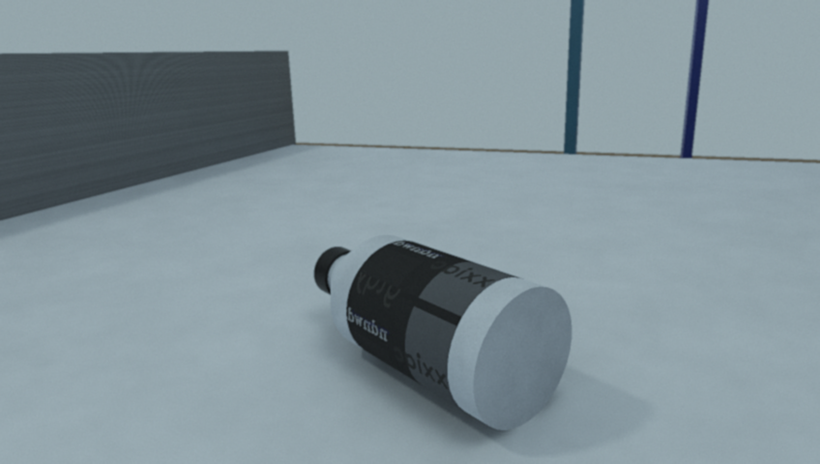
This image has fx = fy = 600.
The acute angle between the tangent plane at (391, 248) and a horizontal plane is 12 degrees.
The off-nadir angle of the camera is 73 degrees.
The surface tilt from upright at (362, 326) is 3 degrees.
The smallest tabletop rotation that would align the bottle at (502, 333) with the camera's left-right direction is 51 degrees.
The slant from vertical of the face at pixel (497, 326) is 1 degree.
